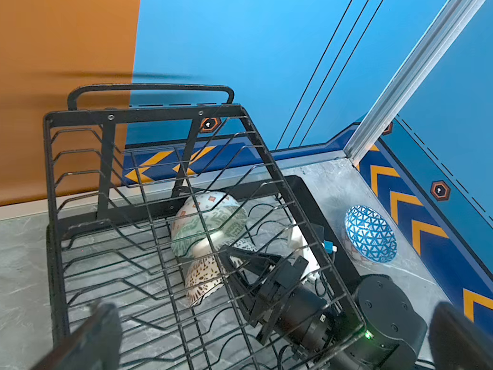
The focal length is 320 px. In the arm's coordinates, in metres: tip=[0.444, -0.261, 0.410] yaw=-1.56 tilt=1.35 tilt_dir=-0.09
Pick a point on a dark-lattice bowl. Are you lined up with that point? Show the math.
Dark-lattice bowl: pixel (200, 279)
Going straight down, the gripper lands: below the image
Error right in the image ~ 0.024 m
Error up in the image ~ 0.162 m
Image right, in the arm's axes = (cos(yaw), sin(yaw)) = (cos(-1.56), sin(-1.56)) = (0.011, -1.000)
Image up, in the arm's axes = (-sin(yaw), cos(yaw)) = (1.000, 0.011)
Move = error right * image right + error up * image up = 0.024 * (0.011, -1.000) + 0.162 * (1.000, 0.011) = (0.162, -0.022) m
Goal = tip + move = (0.444, -0.261) + (0.162, -0.022) = (0.606, -0.283) m
Distance to move = sqrt(0.162**2 + (-0.022)**2) = 0.163 m
Lined up (within 0.02 m)? 0.163 >= 0.02, so no
